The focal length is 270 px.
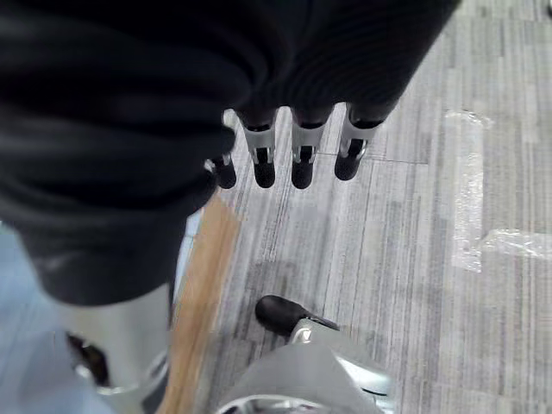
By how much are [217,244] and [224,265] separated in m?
0.075

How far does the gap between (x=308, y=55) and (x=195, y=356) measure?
612 mm

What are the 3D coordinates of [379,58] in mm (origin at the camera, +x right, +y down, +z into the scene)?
(32, -44, 74)

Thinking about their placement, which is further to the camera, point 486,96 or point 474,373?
point 486,96

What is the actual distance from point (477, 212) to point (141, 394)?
2.321 feet

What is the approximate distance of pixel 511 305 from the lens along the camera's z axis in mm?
532

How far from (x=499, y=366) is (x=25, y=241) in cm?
73.0

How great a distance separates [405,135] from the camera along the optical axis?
646mm

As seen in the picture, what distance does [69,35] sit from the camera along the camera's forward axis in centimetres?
4.0

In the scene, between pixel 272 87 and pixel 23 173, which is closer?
pixel 23 173

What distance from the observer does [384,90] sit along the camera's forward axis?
3.48 inches

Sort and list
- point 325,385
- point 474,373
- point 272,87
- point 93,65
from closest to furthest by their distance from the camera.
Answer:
point 93,65 < point 272,87 < point 325,385 < point 474,373

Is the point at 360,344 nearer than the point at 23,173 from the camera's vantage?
No

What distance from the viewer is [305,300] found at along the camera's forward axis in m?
0.586

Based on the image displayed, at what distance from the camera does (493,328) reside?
0.528 m

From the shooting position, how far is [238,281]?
60.9cm

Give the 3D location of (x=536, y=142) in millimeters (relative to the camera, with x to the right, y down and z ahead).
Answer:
(610, -173, 598)

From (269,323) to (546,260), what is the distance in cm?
57.1

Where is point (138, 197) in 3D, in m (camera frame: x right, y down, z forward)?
(-0.024, -0.005, 0.053)

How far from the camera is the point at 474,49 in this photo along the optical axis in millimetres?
675

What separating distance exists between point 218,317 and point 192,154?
23.04 inches

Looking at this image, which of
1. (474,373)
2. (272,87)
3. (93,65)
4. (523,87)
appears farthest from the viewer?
(523,87)

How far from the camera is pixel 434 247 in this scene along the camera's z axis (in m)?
0.577
